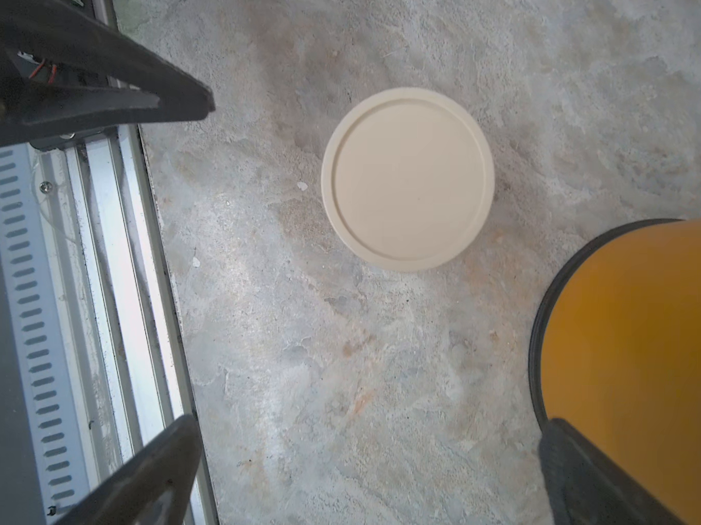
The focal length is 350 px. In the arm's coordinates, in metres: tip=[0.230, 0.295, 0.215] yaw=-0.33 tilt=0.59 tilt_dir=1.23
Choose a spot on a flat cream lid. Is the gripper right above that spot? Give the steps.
Flat cream lid: pixel (408, 179)
Where the gripper would land: (370, 326)
Error right in the image ≈ 0.016 m
Error up in the image ≈ 0.082 m
Image right, in the arm's axes = (cos(yaw), sin(yaw)) = (cos(-0.33), sin(-0.33)) = (0.946, -0.324)
Image up, in the arm's axes = (-sin(yaw), cos(yaw)) = (0.324, 0.946)
Move = error right · image right + error up · image up = 0.016 · (0.946, -0.324) + 0.082 · (0.324, 0.946) = (0.042, 0.072) m
Target = tip + move = (0.230, 0.295) + (0.042, 0.072) = (0.272, 0.367) m
Length of the move = √(0.042² + 0.072²) = 0.083 m
Lined up (within 0.02 m)? 0.083 ≥ 0.02, so no
